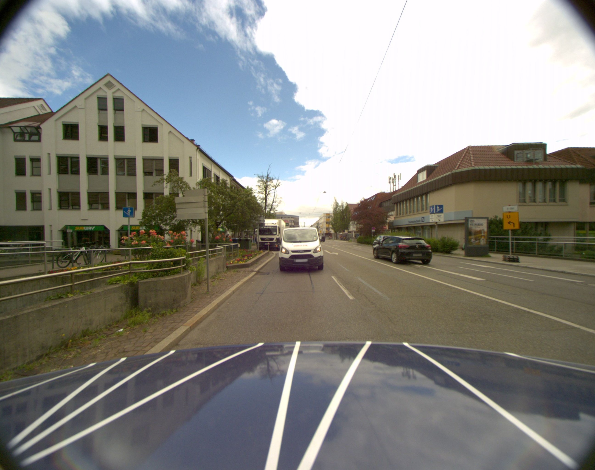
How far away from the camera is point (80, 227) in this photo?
1996cm

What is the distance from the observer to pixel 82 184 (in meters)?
19.8

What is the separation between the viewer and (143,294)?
3.84 metres

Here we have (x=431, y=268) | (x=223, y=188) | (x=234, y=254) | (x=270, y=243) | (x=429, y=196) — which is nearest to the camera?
(x=431, y=268)

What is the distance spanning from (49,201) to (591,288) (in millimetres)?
35250

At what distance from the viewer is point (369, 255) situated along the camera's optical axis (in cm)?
1613

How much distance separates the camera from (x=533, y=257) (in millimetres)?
13833

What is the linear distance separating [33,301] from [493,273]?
681 inches

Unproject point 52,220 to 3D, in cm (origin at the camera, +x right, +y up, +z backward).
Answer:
(-2312, 159, -1965)

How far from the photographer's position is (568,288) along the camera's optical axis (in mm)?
6313

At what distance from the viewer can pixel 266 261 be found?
13397 millimetres

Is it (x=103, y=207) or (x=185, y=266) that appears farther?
(x=103, y=207)

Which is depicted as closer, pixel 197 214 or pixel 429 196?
pixel 197 214

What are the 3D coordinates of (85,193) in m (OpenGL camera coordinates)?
(-20.30, 4.14, -19.87)

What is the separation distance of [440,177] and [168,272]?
28.4 meters

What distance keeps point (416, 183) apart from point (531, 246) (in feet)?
59.3

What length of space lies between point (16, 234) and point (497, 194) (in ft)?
161

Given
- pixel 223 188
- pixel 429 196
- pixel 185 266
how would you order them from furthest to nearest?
pixel 429 196
pixel 223 188
pixel 185 266

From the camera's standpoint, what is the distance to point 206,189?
44.8 feet

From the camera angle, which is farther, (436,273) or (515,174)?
(515,174)

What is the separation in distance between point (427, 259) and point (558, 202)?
24607mm

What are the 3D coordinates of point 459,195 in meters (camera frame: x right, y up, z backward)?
(16.77, 4.39, -21.81)

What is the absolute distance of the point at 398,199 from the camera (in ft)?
111
